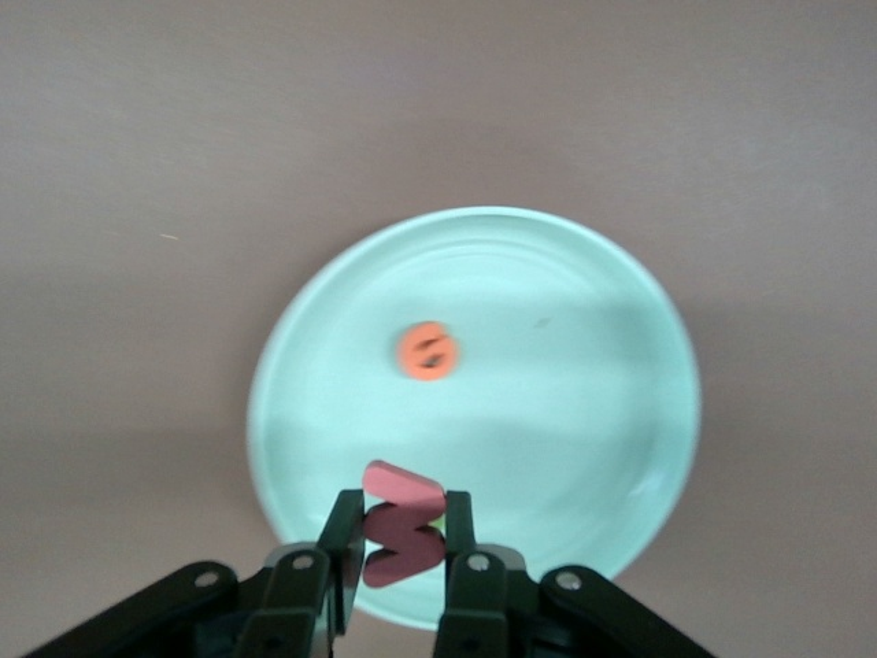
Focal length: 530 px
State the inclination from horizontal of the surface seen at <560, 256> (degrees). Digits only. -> 34
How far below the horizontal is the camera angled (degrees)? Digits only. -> 78
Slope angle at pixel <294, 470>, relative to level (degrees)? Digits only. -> 42
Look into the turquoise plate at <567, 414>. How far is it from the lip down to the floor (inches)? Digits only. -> 0.9
